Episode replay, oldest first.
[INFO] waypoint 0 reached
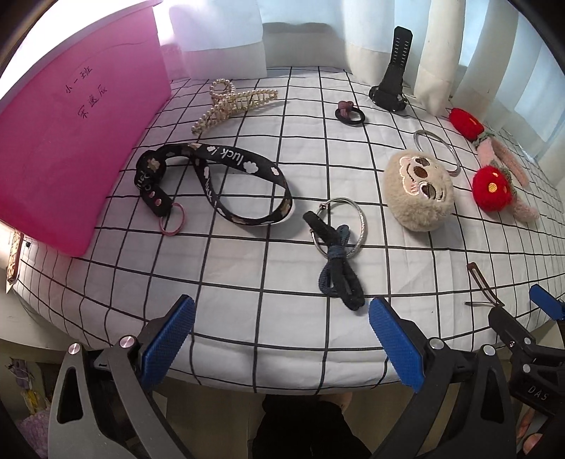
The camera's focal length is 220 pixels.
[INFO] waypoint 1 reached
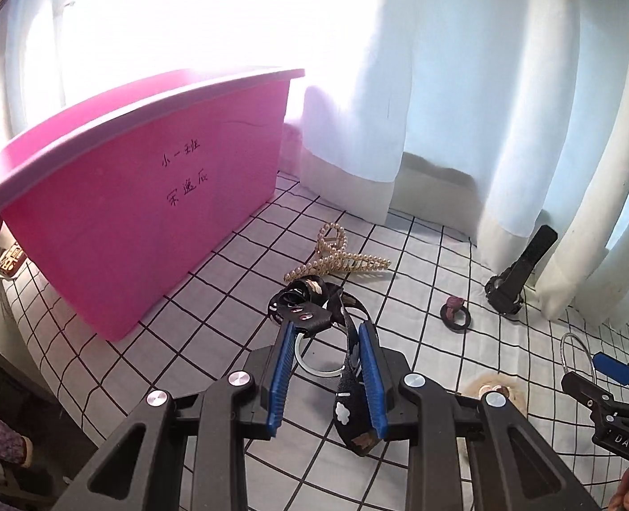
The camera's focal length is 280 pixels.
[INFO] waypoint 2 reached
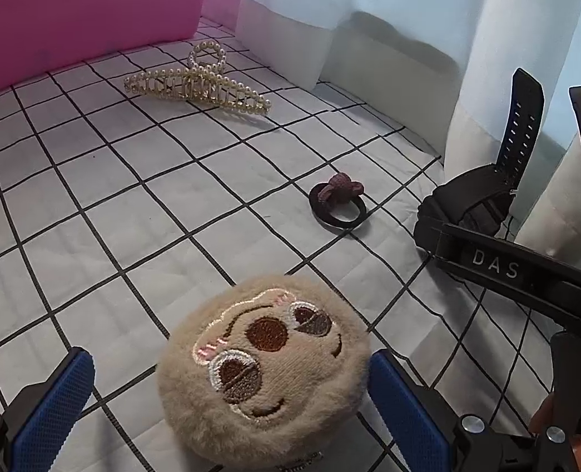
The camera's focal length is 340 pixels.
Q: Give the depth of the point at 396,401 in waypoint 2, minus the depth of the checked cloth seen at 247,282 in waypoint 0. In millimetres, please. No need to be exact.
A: -60 millimetres
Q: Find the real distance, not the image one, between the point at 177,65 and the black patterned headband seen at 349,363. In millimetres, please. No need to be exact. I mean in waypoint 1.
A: 481 millimetres
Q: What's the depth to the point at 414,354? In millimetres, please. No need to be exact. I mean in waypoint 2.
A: 158 millimetres
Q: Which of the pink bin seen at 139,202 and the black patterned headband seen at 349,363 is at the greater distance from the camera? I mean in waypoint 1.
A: The pink bin
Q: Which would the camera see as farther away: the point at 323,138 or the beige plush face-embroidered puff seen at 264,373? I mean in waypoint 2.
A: The point at 323,138
